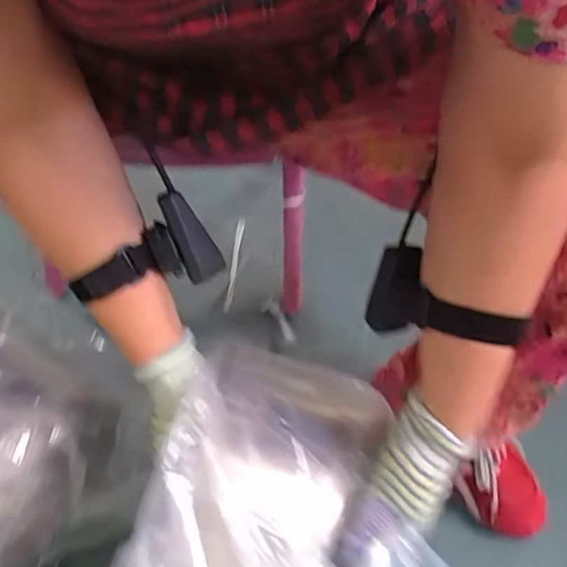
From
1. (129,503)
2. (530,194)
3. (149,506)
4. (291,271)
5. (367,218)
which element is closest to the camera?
(530,194)

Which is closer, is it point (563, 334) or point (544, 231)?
point (544, 231)

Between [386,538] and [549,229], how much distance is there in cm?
24.0

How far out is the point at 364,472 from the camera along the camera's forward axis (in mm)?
399

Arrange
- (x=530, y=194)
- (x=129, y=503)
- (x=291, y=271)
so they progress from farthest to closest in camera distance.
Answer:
(x=291, y=271)
(x=129, y=503)
(x=530, y=194)

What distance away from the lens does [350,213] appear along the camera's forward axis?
82.5 centimetres

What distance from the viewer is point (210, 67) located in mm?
365

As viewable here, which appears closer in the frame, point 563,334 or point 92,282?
point 92,282

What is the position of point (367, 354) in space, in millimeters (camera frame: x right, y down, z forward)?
(118, 99, 747)

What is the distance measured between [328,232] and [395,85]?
1.464ft

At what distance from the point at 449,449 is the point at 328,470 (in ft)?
0.29

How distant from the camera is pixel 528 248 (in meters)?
0.33

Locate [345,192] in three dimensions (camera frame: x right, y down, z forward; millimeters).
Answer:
(96, -142, 832)

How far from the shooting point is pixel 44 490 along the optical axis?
1.453 feet

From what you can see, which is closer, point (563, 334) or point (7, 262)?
point (563, 334)

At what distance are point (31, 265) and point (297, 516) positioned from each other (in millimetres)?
598

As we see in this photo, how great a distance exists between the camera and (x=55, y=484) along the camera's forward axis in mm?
451

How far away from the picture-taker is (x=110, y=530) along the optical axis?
0.53 meters

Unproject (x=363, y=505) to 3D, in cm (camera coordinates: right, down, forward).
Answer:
(5.8, 16.0, 38.4)

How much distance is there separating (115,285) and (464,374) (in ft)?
0.83

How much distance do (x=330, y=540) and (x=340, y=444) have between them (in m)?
0.07

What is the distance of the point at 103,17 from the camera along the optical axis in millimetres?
248

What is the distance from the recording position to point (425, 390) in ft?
1.29
